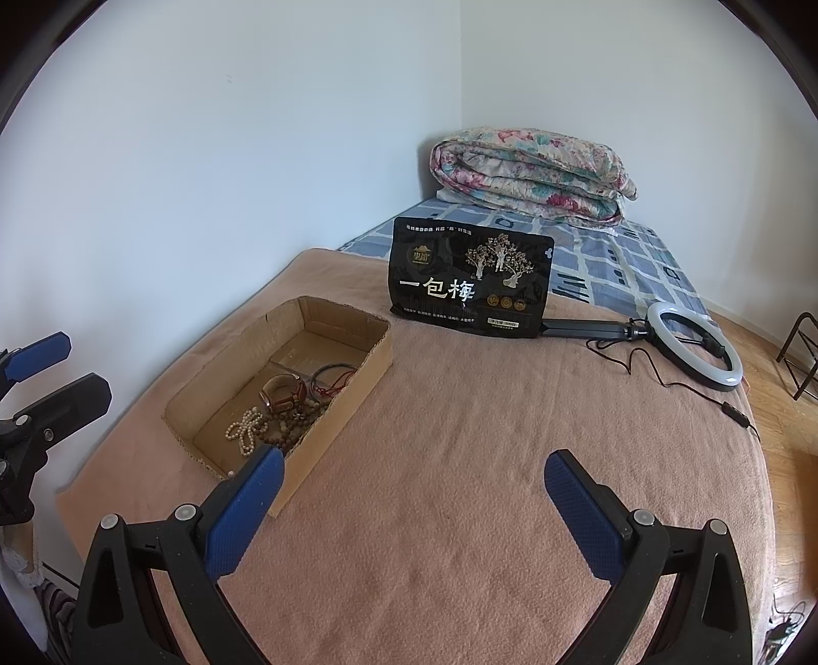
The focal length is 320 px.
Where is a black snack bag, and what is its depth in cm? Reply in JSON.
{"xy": [471, 279], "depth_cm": 44.0}
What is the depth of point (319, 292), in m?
0.552
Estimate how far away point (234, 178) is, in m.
0.430
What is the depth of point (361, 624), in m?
0.182
